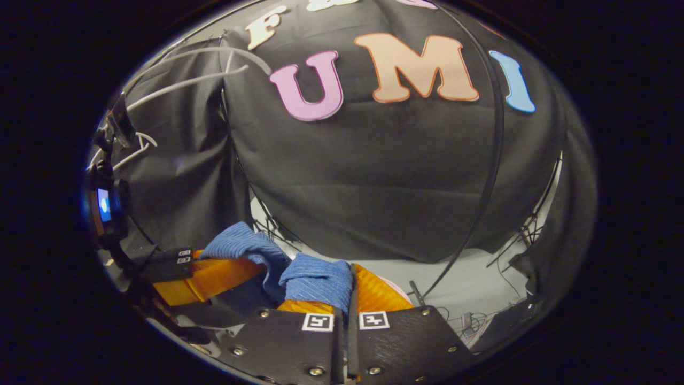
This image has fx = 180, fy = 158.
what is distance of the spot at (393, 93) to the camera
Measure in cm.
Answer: 41.8 cm
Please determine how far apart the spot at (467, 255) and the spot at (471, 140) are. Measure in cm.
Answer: 86.7 cm
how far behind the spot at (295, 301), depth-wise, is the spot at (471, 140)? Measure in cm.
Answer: 33.8 cm
